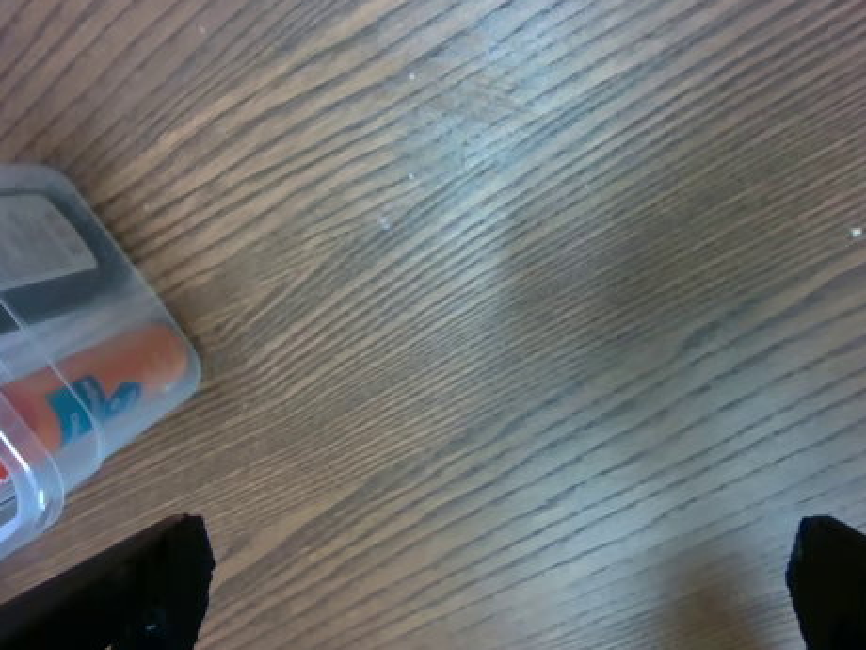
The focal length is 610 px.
Along the direction of approach, how far does the container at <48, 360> lie ahead of the tips? (in cm) Roughly is fine.

About 10 cm

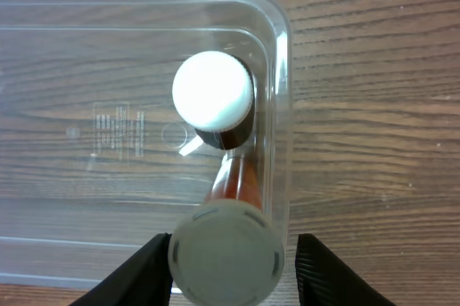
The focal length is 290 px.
Along the direction of approach, how far does the container at <83, 167> lie ahead of the tips? (in cm) Roughly is fine.

About 13 cm

